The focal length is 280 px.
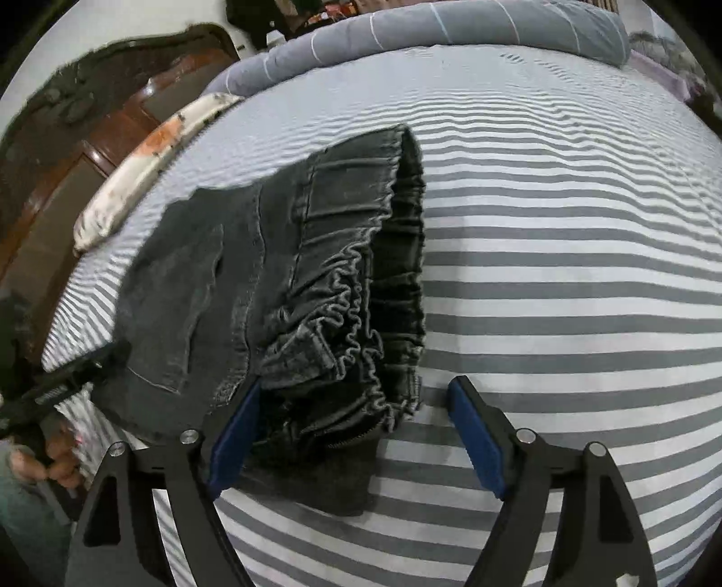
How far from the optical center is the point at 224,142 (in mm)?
333

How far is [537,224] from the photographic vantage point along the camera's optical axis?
0.309 feet

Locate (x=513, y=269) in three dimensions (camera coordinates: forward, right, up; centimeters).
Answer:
(8.8, 5.7, 1.3)

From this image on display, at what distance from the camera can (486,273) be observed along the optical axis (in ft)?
0.300

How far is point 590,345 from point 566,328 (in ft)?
0.036

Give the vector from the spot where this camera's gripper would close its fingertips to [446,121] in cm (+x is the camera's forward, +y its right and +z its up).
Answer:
(3.0, 6.3, 16.9)

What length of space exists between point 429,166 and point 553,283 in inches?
3.64

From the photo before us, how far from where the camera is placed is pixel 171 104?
761 millimetres

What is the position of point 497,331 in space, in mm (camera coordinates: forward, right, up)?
(80, 45, -8)

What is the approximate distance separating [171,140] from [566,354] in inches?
32.41

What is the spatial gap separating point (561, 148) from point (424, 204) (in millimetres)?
106

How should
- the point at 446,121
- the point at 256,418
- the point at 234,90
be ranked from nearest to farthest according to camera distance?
the point at 256,418 → the point at 446,121 → the point at 234,90

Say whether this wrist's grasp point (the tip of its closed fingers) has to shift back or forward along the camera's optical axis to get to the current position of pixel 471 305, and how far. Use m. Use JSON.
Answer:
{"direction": "back", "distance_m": 0.042}

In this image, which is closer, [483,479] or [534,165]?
[483,479]

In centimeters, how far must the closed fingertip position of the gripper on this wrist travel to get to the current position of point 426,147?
14.0

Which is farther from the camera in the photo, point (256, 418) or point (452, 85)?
point (452, 85)

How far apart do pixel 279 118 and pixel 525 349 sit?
370 millimetres

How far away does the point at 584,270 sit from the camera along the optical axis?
0.253ft

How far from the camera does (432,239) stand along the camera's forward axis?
0.107 m

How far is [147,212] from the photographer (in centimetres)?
30.2

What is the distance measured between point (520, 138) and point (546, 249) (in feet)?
0.314

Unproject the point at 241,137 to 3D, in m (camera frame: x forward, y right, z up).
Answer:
(0.307, -0.160, 0.234)

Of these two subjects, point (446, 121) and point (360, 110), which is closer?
point (446, 121)

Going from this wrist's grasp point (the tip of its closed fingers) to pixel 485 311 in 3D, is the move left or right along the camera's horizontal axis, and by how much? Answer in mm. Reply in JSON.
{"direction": "right", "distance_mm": 41}

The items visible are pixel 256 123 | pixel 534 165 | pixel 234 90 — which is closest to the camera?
pixel 534 165

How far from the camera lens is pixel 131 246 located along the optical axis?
255mm

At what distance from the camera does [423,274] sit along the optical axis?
0.100 m
